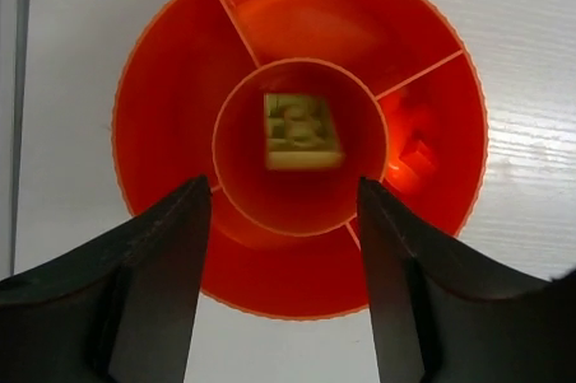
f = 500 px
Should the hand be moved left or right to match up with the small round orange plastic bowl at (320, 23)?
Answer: right
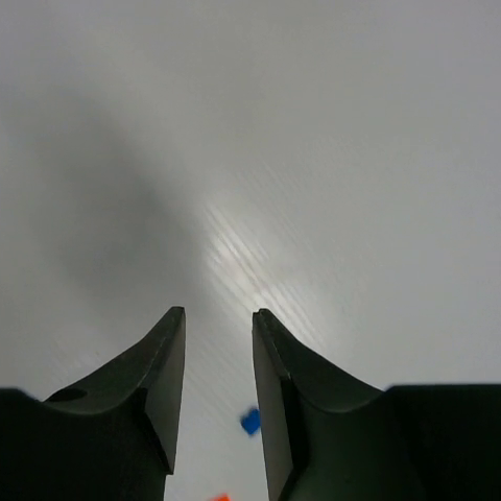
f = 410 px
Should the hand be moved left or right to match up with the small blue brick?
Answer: right
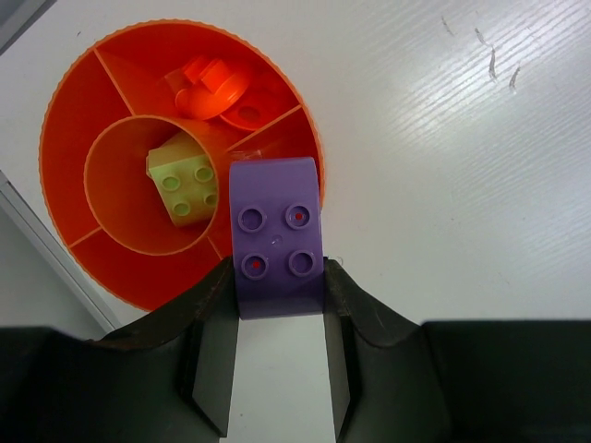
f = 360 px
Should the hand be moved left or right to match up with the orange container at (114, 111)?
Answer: left
